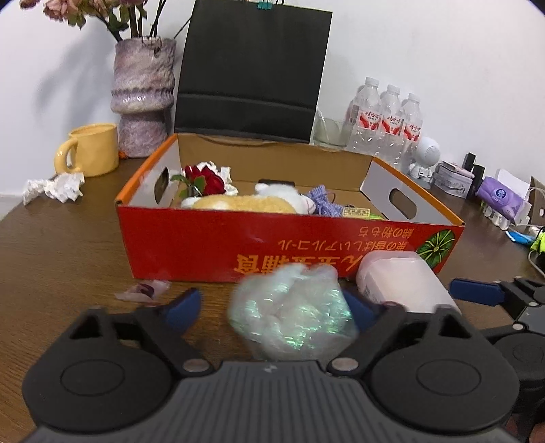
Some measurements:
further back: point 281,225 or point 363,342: point 281,225
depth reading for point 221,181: 25.7 centimetres
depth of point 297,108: 42.0 centimetres
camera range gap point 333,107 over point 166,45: 19.0 centimetres
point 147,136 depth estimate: 42.8 centimetres
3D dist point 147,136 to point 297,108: 28.9 centimetres
